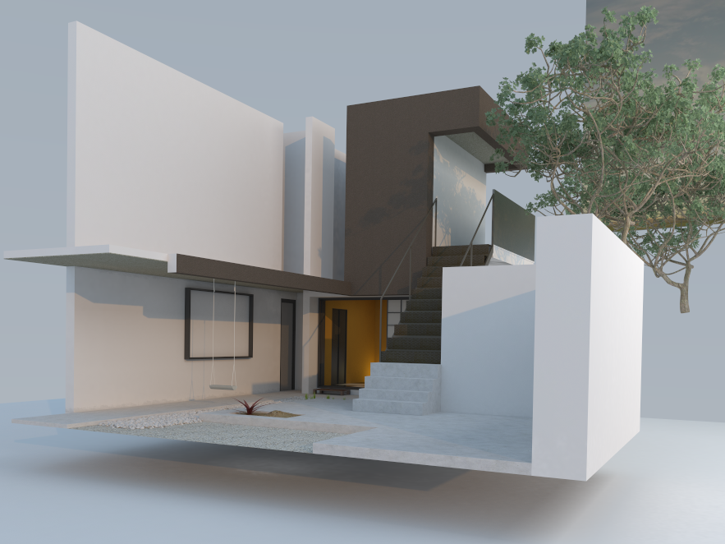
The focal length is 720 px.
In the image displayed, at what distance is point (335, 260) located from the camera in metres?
18.0

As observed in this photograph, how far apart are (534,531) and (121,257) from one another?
6.16 m

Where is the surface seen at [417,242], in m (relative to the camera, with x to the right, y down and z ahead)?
(1.04, -0.56, 13.93)

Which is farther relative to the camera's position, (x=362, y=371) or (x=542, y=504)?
(x=362, y=371)

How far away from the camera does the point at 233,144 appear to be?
570 inches

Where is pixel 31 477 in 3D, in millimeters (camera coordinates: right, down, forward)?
(-4308, 2652, 9157)

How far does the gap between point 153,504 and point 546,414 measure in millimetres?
4370

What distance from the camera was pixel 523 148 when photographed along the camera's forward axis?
14.1 metres

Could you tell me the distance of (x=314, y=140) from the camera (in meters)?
15.7

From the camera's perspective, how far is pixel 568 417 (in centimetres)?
639

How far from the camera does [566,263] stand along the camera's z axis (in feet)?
21.5

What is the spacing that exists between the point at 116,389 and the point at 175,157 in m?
4.21

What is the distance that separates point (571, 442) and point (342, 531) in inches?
91.4

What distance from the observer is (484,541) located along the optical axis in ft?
21.3

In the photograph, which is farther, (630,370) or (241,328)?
(241,328)

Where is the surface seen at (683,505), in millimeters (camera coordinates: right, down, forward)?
(3712, 2688, 8160)

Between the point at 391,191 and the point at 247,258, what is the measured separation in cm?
318

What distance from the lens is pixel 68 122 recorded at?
11108mm

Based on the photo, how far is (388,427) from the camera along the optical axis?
8.96 m

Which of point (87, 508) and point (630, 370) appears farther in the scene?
point (630, 370)

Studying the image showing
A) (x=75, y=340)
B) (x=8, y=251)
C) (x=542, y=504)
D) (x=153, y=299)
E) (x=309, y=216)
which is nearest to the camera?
(x=542, y=504)

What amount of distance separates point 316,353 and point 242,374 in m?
1.78

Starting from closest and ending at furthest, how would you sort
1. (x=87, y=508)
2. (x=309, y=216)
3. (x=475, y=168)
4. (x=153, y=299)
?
1. (x=87, y=508)
2. (x=153, y=299)
3. (x=309, y=216)
4. (x=475, y=168)
